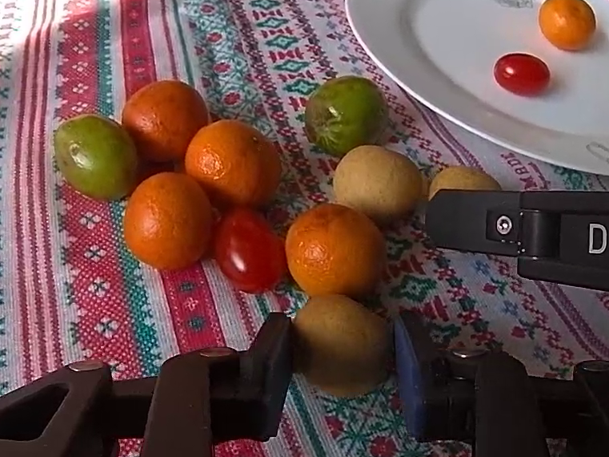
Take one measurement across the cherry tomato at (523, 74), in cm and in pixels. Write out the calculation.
Real size ≈ 2.7 cm
Edge pixels: (494, 64), (549, 84)
Apparent size = sqrt((549 - 494)^2 + (84 - 64)^2) = 59 px
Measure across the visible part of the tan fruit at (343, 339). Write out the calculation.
Real size ≈ 2.7 cm
Edge pixels: (343, 295), (343, 397)
Apparent size = 397 - 295 = 102 px
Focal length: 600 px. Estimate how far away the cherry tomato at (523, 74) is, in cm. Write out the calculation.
Distance = focal length * real size / apparent size = 600 * 2.7 / 59 = 27.5 cm
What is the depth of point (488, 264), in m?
0.203
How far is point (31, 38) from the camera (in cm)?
24.3
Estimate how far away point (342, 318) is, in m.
0.147
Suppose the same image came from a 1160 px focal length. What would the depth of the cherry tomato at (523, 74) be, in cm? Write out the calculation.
Distance = focal length * real size / apparent size = 1160 * 2.7 / 59 = 53.1 cm
